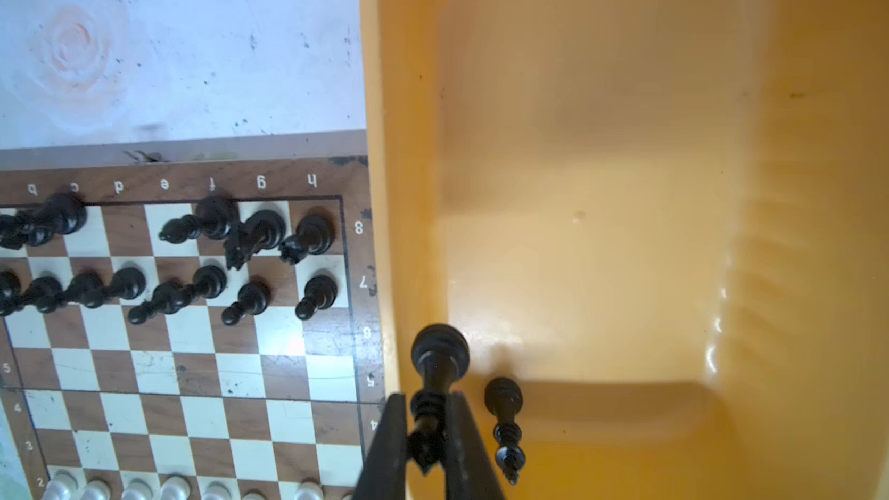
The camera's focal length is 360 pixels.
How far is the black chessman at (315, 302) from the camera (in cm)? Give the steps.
Real size: about 2.2 cm
Edges: (308, 319), (327, 276)
Size in pixels = sqrt((327 - 308)^2 + (319 - 276)^2) = 47 px
Distance = focal length * real size / size in pixels = 360 * 2.2 / 47 = 16.9 cm
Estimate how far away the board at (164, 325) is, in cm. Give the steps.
Real size: about 17.2 cm
Edges: (156, 163), (172, 474)
Size in pixels = sqrt((172 - 156)^2 + (474 - 163)^2) = 311 px
Distance = focal length * real size / size in pixels = 360 * 17.2 / 311 = 19.9 cm
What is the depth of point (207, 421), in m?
0.20
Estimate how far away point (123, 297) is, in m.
0.18
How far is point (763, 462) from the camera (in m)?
0.15
